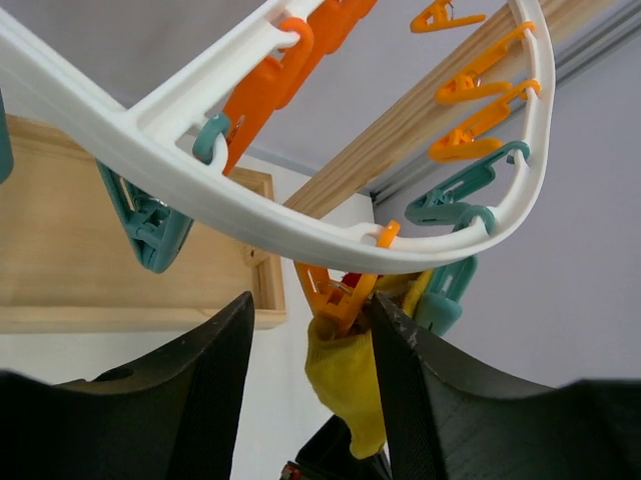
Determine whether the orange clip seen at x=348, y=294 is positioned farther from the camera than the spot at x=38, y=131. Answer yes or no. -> No
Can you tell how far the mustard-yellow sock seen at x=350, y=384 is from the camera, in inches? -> It's about 7.1 in away.
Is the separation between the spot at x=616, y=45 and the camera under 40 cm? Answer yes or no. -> No
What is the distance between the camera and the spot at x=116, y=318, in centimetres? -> Estimated at 41.8 cm.
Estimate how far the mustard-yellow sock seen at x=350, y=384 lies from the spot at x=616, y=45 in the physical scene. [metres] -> I'd say 0.622 m.
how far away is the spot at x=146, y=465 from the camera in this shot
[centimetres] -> Looks like 6.2 cm.
